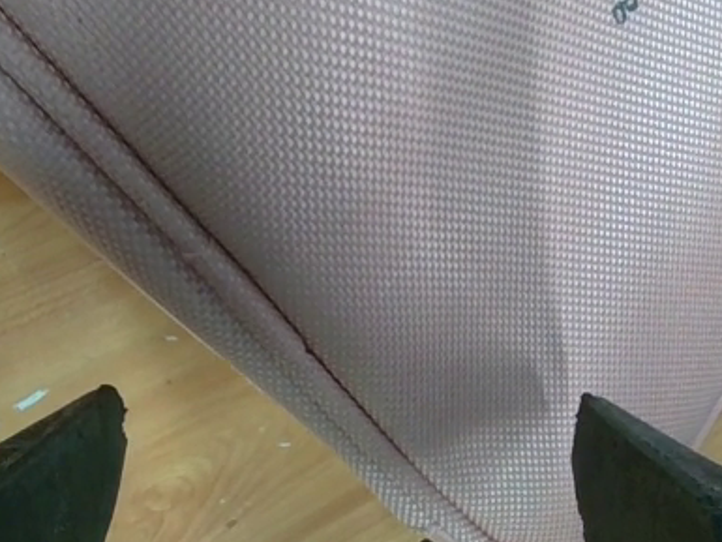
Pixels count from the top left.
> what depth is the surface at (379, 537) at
roughly 282 millimeters
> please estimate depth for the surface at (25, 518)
roughly 100 millimeters
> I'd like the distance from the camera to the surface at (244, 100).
roughly 106 millimeters
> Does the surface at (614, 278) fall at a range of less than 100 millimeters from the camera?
no
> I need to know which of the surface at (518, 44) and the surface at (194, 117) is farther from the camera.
the surface at (518, 44)
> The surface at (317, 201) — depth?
roughly 116 millimeters
